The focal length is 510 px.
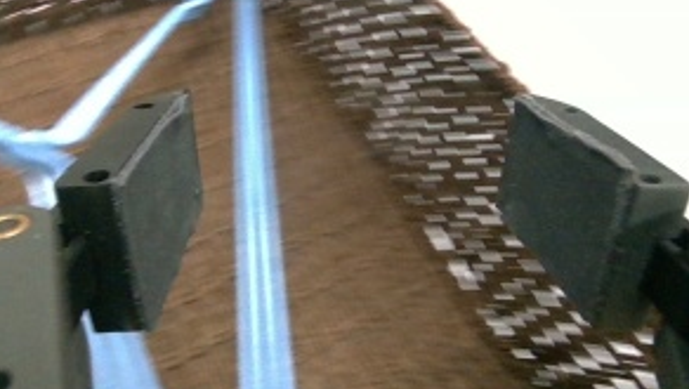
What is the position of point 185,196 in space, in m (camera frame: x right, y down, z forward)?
(-0.033, 0.000, 0.104)

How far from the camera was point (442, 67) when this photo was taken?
0.741 ft

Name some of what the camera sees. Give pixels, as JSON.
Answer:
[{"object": "blue hanger bar", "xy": [258, 248]}]

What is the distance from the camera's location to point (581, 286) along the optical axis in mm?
92

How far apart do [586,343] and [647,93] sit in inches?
10.94

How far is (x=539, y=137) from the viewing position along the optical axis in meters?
0.102

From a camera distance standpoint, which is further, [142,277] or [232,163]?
[232,163]

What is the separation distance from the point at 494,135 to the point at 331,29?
0.412 ft

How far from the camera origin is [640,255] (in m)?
0.083

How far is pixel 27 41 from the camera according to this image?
29.8 centimetres

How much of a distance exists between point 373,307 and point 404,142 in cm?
8.7

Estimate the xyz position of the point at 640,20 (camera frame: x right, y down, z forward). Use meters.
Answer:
(0.266, -0.157, 0.464)

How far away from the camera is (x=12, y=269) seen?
0.064 m

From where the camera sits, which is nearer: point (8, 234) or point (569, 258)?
point (8, 234)

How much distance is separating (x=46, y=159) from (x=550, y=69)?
0.352m

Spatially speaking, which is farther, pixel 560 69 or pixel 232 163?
pixel 560 69

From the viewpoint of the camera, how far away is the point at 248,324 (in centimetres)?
24.1

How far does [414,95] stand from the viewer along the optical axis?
0.251 metres
